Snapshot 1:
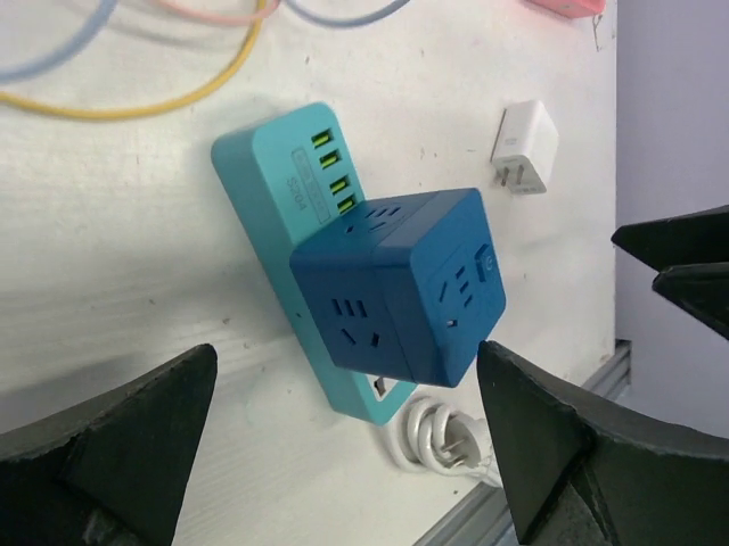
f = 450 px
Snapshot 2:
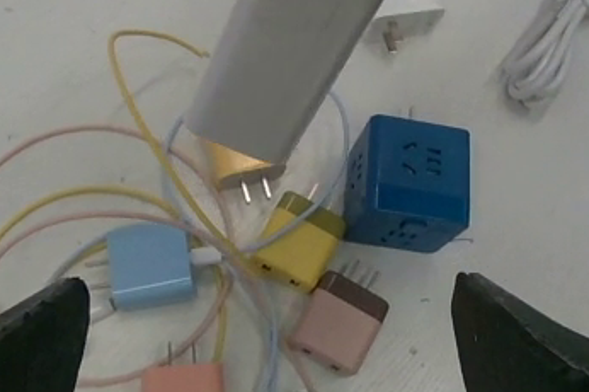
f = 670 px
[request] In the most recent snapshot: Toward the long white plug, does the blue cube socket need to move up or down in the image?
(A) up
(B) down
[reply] (A) up
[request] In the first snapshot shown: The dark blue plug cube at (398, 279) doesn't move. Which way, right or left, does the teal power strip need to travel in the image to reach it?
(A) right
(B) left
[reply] (A) right
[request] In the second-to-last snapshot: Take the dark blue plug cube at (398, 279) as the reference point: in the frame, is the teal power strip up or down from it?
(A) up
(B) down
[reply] (A) up
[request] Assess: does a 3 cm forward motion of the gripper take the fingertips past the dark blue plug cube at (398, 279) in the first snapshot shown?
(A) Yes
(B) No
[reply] (A) Yes
